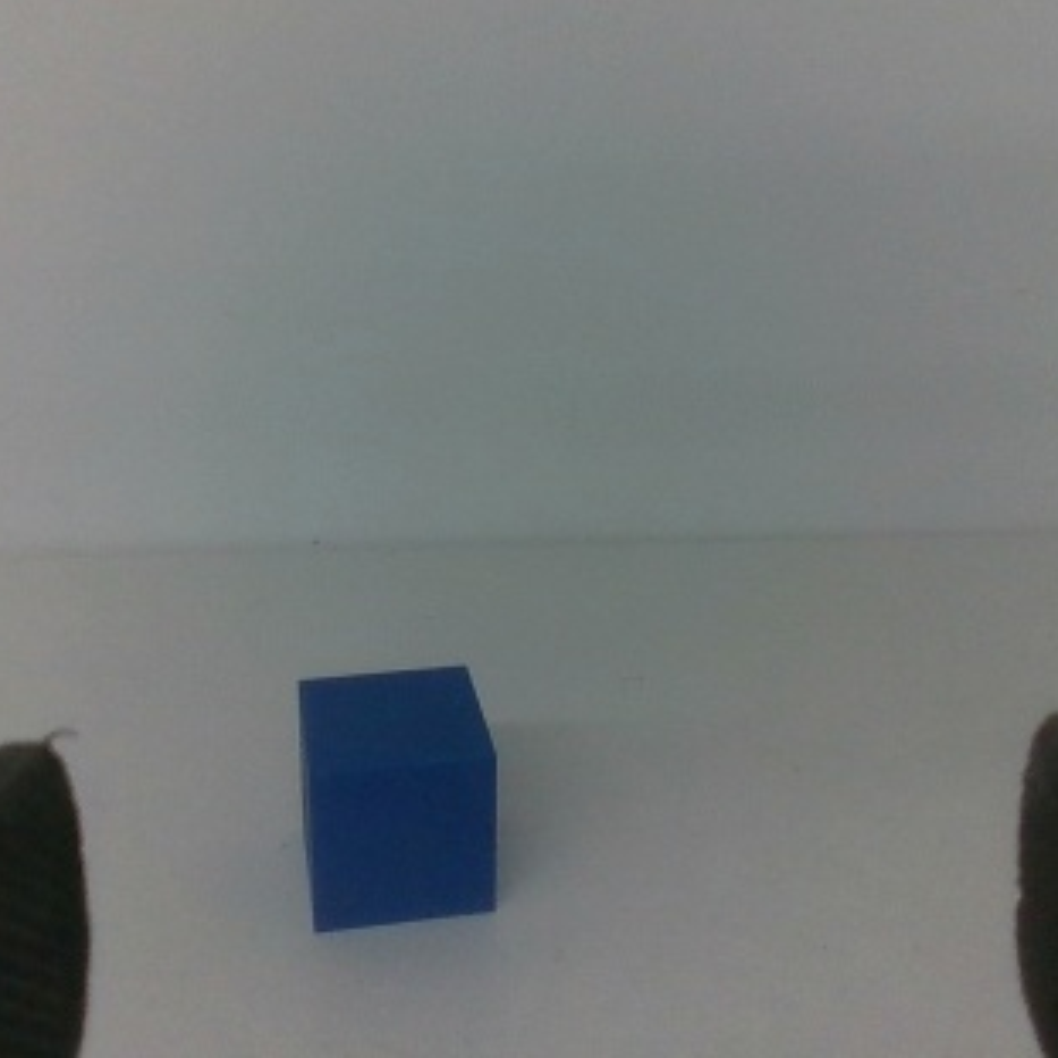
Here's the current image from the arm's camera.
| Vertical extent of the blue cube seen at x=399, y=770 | 2.2 in |
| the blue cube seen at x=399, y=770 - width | 2.0 in |
